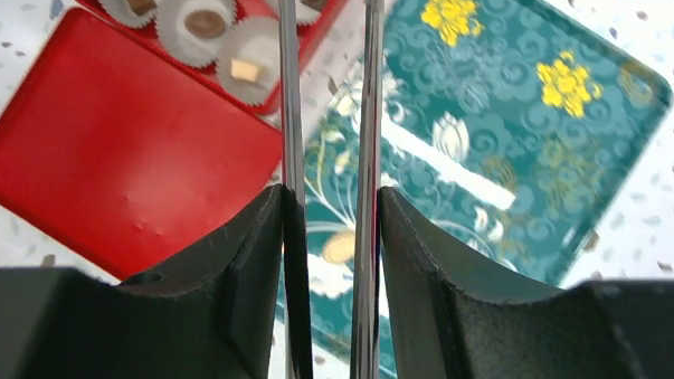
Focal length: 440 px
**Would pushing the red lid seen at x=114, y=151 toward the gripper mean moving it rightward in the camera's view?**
Yes

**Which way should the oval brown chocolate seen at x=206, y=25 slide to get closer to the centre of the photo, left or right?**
Right

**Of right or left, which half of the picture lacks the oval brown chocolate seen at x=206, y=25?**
Right

